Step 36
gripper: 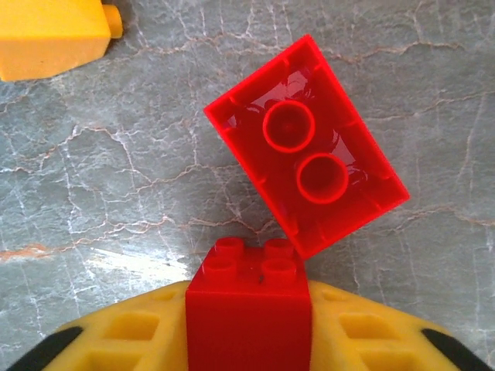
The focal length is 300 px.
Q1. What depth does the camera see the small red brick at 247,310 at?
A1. 3 in

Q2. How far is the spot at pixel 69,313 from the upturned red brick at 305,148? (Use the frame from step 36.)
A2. 4 in

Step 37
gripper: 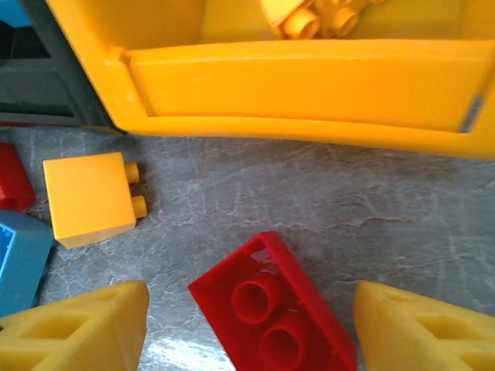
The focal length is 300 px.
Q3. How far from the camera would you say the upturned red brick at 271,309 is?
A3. 4 in

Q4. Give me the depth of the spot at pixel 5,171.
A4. 6 in

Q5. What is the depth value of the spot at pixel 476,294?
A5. 4 in

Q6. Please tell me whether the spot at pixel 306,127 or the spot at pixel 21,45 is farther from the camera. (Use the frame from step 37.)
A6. the spot at pixel 21,45

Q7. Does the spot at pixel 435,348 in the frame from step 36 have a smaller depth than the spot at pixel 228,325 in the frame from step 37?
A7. yes

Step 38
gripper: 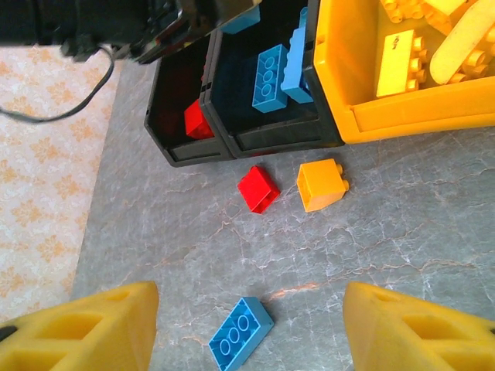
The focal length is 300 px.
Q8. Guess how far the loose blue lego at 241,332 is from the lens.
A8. 11 in

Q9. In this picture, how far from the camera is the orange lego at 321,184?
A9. 10 in

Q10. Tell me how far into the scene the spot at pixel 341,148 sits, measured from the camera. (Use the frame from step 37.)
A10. 4 in

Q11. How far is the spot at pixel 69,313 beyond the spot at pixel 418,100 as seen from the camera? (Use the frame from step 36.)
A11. 1 in

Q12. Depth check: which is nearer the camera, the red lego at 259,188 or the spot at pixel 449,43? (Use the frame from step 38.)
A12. the spot at pixel 449,43

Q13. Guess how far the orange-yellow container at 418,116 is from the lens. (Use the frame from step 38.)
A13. 7 in

